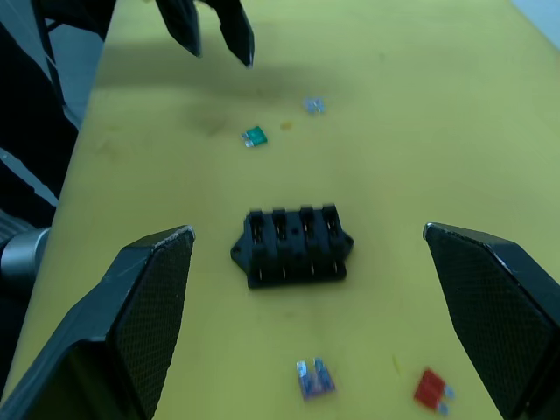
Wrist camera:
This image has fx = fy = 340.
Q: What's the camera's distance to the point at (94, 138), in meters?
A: 0.290 m from the camera.
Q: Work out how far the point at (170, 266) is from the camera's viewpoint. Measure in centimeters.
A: It's 8.3 cm away.
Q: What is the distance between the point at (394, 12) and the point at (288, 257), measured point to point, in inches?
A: The distance is about 14.8 in.
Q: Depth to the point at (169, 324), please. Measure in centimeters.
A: Depth: 8.2 cm.
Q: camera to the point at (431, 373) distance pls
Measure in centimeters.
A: I'd say 18.8 cm.
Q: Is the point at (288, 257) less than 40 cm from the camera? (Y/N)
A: Y
